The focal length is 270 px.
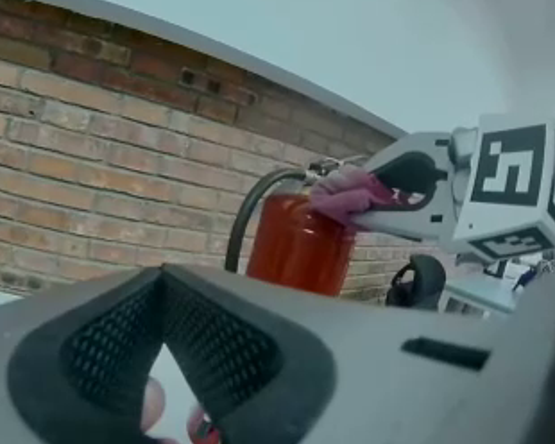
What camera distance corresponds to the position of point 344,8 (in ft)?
2.152

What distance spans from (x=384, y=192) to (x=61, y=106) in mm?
601

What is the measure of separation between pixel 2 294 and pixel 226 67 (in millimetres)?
814

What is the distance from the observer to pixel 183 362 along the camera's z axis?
108 millimetres

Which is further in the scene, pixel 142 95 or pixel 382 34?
pixel 382 34

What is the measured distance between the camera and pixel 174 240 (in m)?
0.673

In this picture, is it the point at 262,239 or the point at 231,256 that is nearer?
the point at 231,256

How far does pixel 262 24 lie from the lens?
506mm

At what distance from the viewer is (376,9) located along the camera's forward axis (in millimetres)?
750

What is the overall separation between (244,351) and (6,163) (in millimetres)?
627

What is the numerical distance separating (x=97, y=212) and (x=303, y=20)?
0.690 meters

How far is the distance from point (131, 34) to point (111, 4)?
0.153 meters

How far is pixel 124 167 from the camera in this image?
539 millimetres

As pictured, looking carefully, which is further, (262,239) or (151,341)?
(262,239)

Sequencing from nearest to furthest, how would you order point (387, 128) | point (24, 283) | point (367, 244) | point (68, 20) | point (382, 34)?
point (68, 20)
point (24, 283)
point (382, 34)
point (387, 128)
point (367, 244)

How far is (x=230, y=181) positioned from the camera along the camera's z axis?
72.6cm

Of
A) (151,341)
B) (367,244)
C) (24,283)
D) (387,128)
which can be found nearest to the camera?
(151,341)

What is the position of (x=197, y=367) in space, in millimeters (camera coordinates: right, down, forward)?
(-25, 56, 100)

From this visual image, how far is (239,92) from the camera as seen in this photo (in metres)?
0.671

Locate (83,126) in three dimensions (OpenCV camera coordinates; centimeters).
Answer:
(-40.9, -19.1, 45.1)

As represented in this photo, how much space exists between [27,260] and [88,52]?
0.518 meters

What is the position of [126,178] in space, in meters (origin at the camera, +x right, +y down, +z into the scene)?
(-0.338, -0.087, 0.549)

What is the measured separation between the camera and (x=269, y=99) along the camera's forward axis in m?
0.738
